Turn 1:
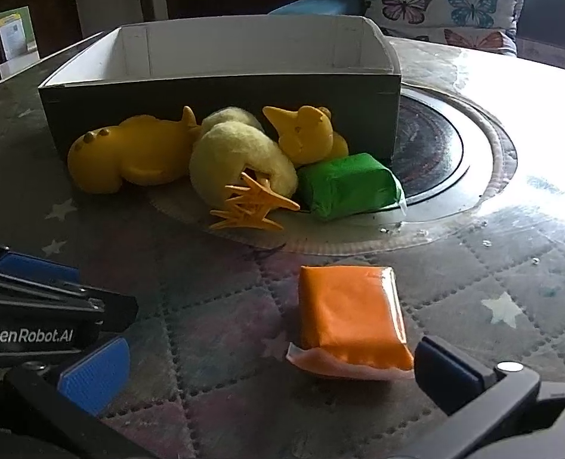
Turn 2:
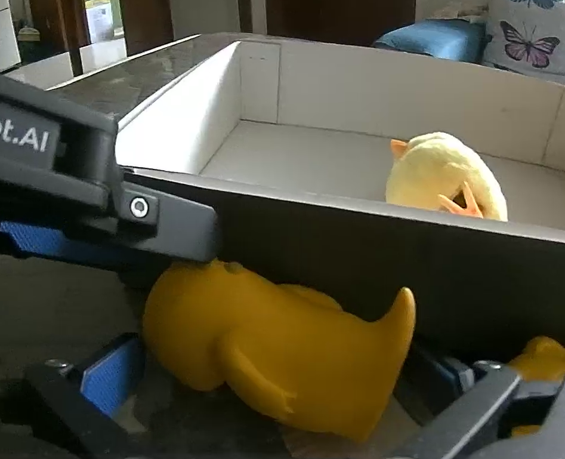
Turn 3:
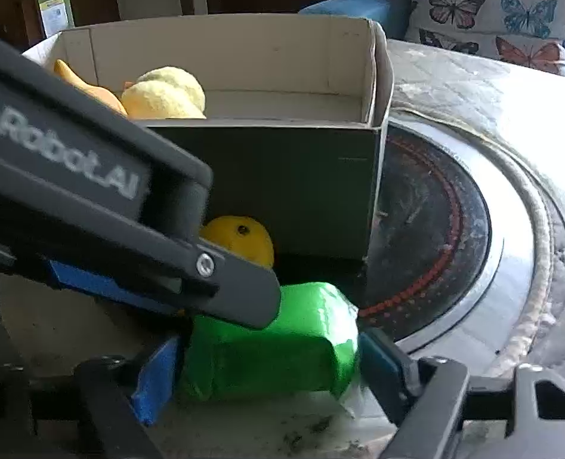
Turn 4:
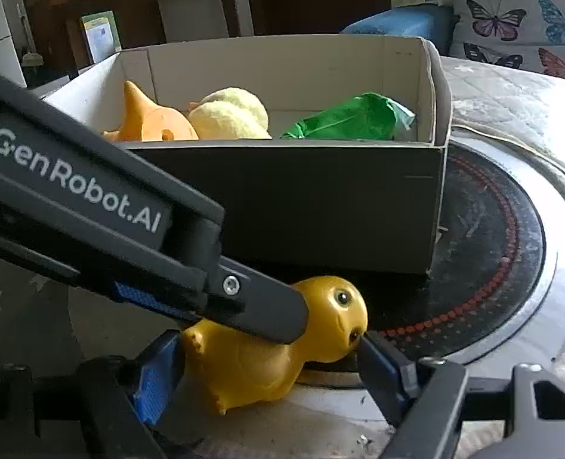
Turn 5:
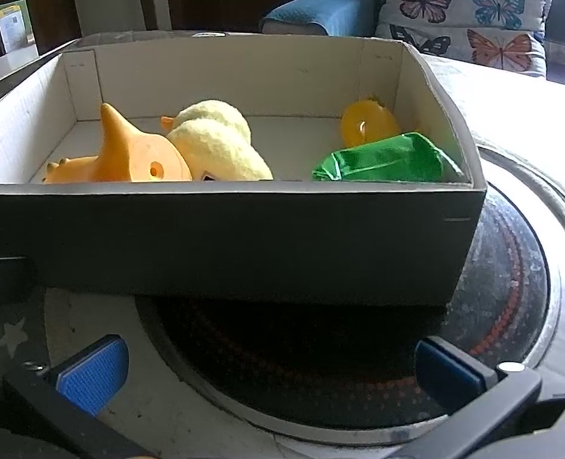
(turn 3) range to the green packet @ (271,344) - 5.5 inches
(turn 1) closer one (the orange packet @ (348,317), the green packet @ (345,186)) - the orange packet
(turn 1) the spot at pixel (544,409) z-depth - 2.9 inches
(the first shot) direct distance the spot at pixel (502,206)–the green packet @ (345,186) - 4.5 inches
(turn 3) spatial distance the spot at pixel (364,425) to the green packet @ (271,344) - 1.7 inches
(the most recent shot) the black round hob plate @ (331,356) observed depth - 7.4 inches
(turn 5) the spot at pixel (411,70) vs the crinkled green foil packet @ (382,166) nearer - the crinkled green foil packet @ (382,166)
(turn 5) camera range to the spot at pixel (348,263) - 7.3 inches
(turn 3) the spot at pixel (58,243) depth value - 2.6 inches
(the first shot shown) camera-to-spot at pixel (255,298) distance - 8.9 inches
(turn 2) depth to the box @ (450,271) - 5.9 inches
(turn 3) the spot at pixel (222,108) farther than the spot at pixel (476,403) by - 9.8 inches
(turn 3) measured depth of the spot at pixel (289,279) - 8.0 inches
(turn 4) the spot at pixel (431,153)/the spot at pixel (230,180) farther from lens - the spot at pixel (230,180)
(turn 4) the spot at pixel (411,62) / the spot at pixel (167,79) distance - 8.5 inches
